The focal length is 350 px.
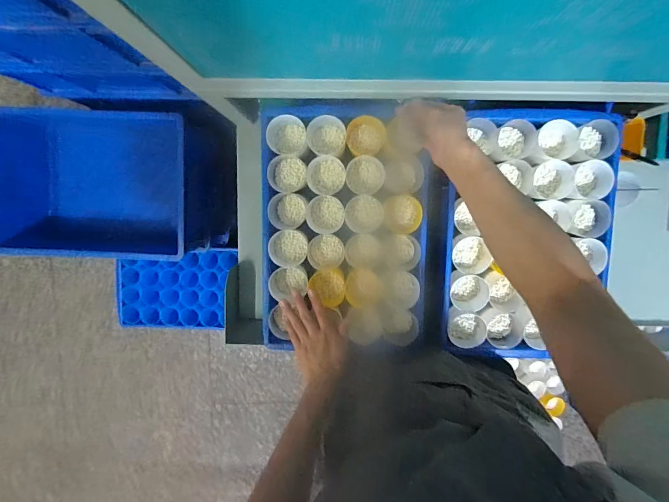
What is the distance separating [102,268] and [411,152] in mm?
1244

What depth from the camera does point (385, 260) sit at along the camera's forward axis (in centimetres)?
60.8

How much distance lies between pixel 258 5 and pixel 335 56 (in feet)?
0.322

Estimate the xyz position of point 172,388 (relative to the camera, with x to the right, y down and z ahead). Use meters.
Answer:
(-0.650, 0.552, 1.426)

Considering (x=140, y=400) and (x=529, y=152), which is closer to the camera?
(x=529, y=152)

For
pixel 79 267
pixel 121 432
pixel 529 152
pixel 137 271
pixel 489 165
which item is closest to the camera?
pixel 489 165

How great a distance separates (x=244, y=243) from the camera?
728 mm

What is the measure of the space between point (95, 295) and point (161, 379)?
1.359 ft

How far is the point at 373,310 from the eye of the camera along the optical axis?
615 millimetres

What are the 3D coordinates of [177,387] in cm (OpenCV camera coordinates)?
(-62.7, 54.5, 142.1)

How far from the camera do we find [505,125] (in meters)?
0.562

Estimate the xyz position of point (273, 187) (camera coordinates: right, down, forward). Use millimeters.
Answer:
(-99, -104, 564)

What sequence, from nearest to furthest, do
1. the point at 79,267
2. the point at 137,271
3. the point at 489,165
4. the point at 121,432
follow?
1. the point at 489,165
2. the point at 137,271
3. the point at 79,267
4. the point at 121,432

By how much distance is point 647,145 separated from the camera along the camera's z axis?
2.045ft

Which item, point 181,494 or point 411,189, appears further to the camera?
point 181,494

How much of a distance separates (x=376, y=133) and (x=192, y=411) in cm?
138.5

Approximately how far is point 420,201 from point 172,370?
4.153 ft

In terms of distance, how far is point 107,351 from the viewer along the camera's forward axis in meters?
1.413

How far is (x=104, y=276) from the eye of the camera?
1.305 metres

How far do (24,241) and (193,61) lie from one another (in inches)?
32.88

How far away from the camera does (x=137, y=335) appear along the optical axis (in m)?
1.359

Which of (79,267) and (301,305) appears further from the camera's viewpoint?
(79,267)

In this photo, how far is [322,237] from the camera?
1.987 feet
